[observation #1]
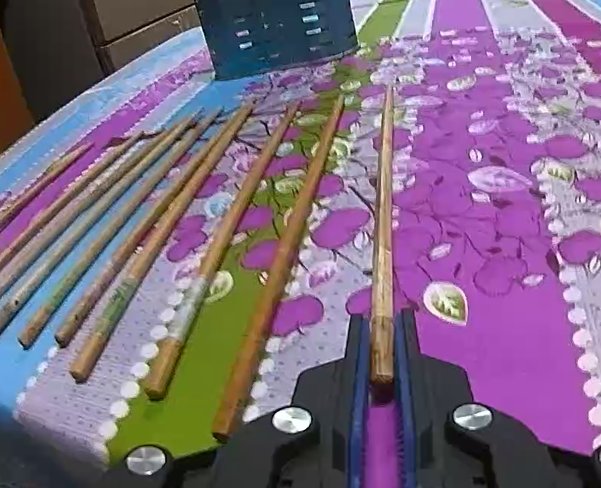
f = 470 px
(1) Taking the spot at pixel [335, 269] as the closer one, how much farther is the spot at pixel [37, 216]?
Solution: 13.1 centimetres
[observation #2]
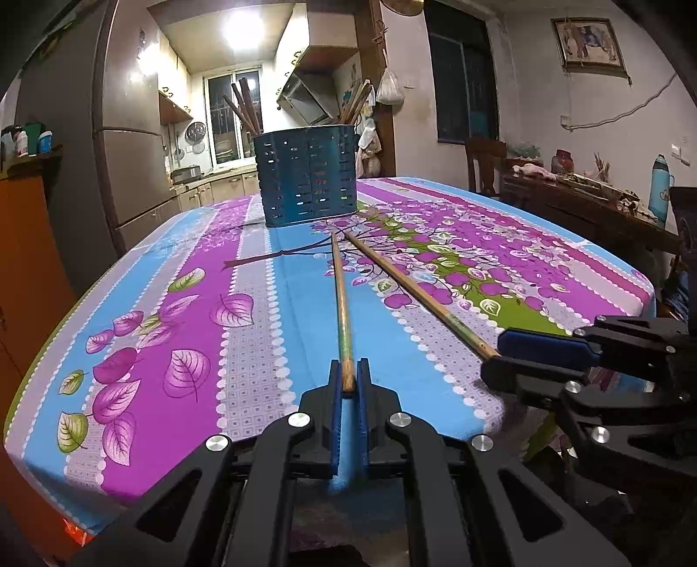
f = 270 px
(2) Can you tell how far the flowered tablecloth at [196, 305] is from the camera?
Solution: 20.5 centimetres
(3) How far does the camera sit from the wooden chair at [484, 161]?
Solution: 169.0 centimetres
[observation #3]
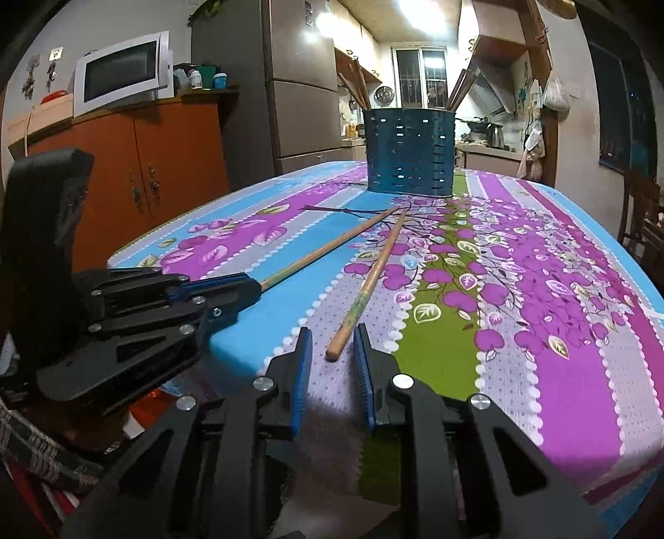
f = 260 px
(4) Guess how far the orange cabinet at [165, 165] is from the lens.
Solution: 71.8 centimetres
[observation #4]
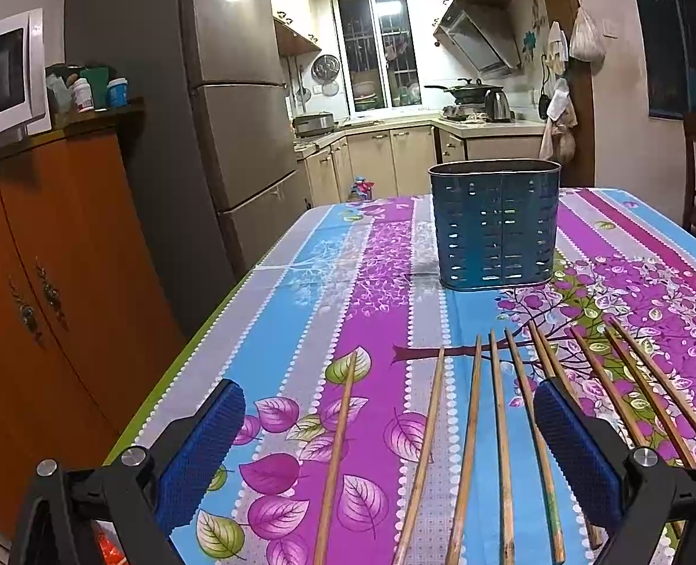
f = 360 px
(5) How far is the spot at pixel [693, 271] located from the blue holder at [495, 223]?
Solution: 32.7 centimetres
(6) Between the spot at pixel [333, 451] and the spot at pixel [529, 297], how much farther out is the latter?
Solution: 12.5 centimetres
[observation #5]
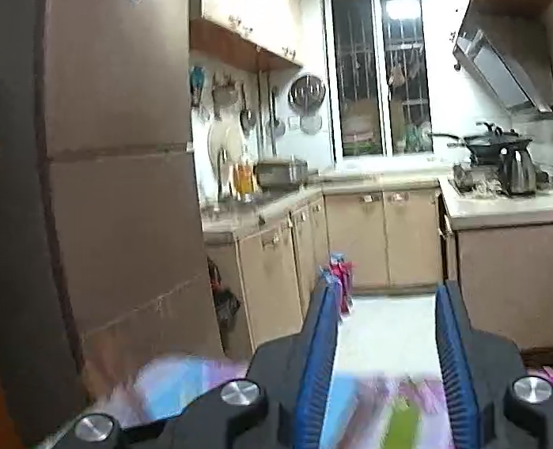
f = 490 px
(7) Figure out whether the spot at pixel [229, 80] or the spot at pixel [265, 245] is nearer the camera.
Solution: The spot at pixel [265, 245]
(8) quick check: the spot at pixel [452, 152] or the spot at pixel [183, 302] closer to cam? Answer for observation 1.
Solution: The spot at pixel [183, 302]
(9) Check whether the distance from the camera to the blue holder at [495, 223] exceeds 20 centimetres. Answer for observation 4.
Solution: Yep
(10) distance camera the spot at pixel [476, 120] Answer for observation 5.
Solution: 318.3 centimetres
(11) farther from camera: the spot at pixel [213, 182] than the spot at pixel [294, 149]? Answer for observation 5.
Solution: Nope
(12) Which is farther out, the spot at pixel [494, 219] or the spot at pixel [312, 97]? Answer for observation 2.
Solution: The spot at pixel [312, 97]
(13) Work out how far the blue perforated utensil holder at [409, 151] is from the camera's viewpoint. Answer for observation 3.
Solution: 34.7 centimetres
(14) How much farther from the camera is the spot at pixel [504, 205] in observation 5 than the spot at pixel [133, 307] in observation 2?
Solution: 148.0 centimetres
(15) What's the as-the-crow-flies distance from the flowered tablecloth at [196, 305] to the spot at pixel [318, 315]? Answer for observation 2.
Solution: 11.3 centimetres
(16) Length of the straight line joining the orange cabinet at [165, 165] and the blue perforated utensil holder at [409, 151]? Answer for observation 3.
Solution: 84.6 centimetres
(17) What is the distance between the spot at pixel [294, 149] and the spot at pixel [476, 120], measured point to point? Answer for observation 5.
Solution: 136.5 centimetres
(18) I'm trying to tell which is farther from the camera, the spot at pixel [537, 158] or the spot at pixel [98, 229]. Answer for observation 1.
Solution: The spot at pixel [98, 229]
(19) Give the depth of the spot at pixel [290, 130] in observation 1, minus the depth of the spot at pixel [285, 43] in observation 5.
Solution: -278.8 centimetres
